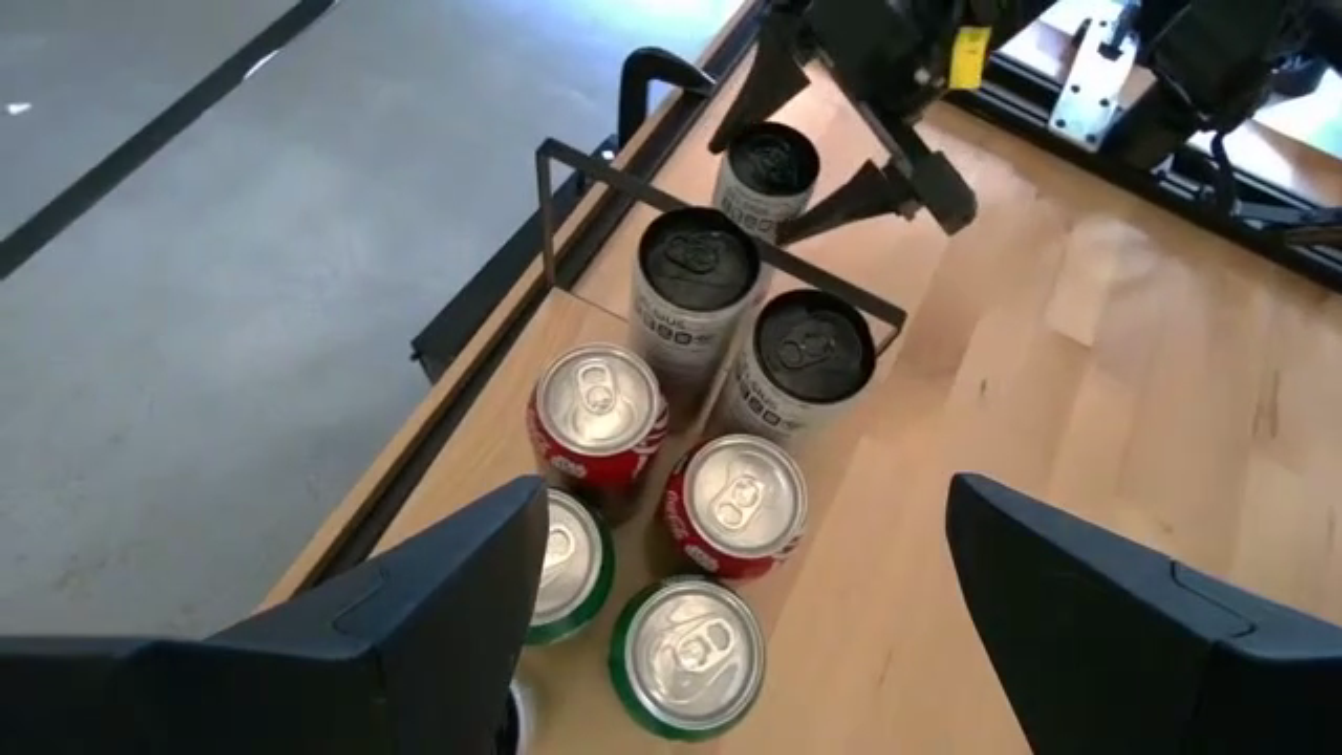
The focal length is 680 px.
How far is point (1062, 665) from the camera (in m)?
0.077
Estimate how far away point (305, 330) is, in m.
1.352
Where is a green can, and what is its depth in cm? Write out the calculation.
Pixel: (579, 552)
Edge pixels: (564, 639), (585, 508)
Size in the image = √((585 - 564)² + (639 - 508)²) = 133 px
Physical size ≈ 5.2 cm
Distance from the camera = focal length × physical size / size in the image = 680 × 5.2 / 133 = 26.6 cm
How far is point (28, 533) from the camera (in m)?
1.148
